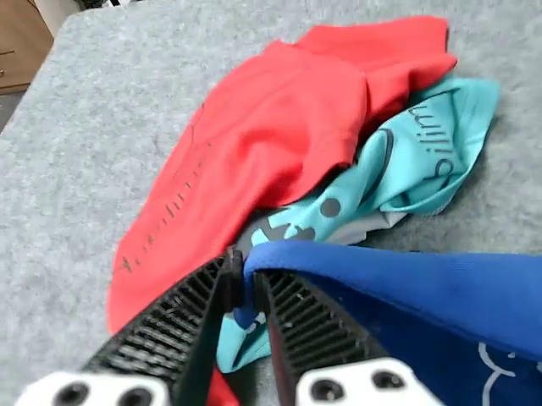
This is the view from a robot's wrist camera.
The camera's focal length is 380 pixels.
**I'd like the real length of the red shirt at (279,127), please. I need it in cm.**
about 24.3 cm

**How far is the red shirt at (279,127) away from the teal shirt at (415,161), in cm?**
about 6.7 cm

